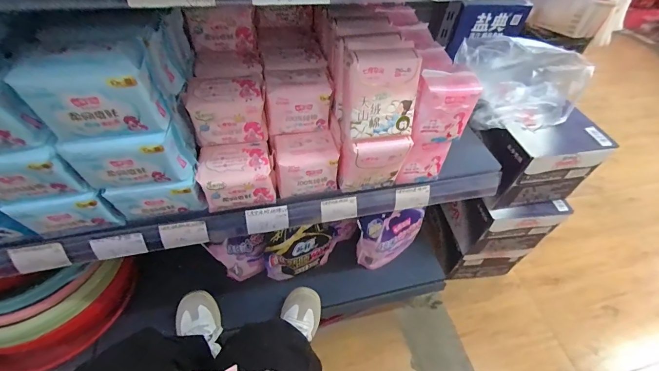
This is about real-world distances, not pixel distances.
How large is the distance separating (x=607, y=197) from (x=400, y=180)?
1.393 m

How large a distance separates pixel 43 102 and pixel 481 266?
1.081 meters

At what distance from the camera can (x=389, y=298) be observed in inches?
35.09

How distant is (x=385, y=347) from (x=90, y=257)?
0.767m

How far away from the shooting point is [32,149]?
35.5 cm

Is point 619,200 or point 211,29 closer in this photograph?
point 211,29

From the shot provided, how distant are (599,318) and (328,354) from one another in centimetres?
86.0

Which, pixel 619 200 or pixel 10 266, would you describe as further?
pixel 619 200

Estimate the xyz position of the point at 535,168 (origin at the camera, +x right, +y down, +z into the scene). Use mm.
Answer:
(439, -37, 685)

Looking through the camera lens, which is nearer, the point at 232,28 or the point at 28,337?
the point at 232,28

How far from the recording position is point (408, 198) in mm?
591

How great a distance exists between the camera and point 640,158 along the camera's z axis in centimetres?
166.1

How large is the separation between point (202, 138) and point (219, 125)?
0.127 ft

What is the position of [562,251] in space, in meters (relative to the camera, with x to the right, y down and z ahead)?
(0.835, 0.235, 1.155)

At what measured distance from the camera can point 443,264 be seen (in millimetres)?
1031

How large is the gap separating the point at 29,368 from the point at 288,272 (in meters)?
0.598

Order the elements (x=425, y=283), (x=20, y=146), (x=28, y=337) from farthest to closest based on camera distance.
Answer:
(x=425, y=283)
(x=28, y=337)
(x=20, y=146)

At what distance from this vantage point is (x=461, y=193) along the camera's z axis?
2.049 feet

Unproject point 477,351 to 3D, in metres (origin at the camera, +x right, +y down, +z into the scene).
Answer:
(0.425, 0.475, 0.924)

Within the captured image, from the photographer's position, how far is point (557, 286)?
107.1 centimetres

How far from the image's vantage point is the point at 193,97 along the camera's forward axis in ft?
1.460

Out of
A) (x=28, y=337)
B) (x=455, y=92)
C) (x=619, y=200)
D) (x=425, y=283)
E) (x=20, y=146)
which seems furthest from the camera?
(x=619, y=200)

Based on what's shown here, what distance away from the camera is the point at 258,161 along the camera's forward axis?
479mm
